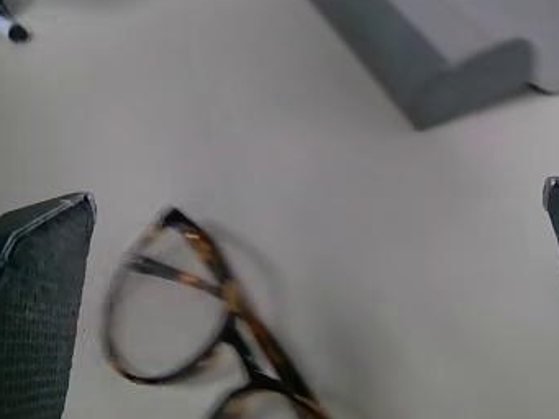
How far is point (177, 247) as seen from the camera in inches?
8.64

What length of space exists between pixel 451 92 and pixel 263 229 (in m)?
0.095

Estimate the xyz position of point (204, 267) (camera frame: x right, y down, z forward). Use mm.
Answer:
(-25, 19, 213)

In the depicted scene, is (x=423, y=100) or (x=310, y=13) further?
(x=310, y=13)

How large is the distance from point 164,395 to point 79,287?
0.328 ft

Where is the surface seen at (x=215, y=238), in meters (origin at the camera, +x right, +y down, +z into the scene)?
(-0.022, 0.010, 0.222)

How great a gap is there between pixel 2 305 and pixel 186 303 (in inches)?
5.46

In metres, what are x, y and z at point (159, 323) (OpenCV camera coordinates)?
(-0.037, 0.035, 0.200)

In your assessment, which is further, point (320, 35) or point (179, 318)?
point (320, 35)

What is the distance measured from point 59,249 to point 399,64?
0.677 feet

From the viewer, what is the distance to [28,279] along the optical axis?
0.244ft

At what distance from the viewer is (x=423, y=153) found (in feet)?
0.822

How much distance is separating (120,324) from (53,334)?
12.2 cm

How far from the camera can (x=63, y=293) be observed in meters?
0.086

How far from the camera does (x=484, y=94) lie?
0.262m

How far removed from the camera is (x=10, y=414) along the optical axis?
0.226ft

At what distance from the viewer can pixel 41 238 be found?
7.9 centimetres

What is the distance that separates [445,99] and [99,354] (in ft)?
0.524

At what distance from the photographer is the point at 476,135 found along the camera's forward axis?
25.7cm

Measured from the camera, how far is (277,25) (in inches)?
12.68
